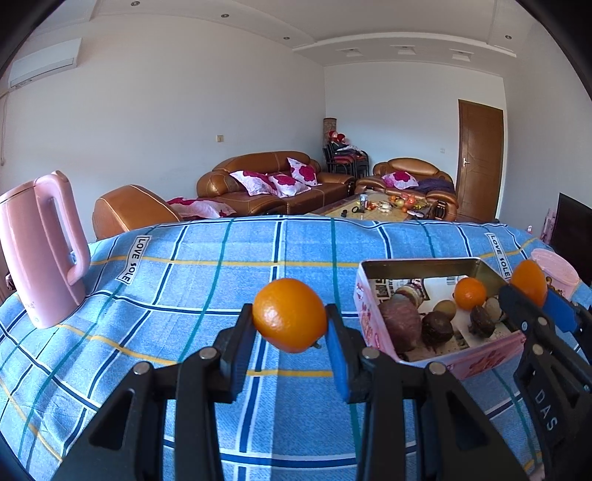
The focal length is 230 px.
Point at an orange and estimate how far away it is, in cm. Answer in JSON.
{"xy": [288, 311], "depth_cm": 10.0}
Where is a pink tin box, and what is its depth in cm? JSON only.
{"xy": [465, 363], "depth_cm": 12.4}
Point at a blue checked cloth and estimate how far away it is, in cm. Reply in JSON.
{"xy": [288, 426], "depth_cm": 12.6}
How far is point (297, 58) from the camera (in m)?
2.855
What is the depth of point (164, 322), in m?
0.229
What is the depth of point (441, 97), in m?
2.529
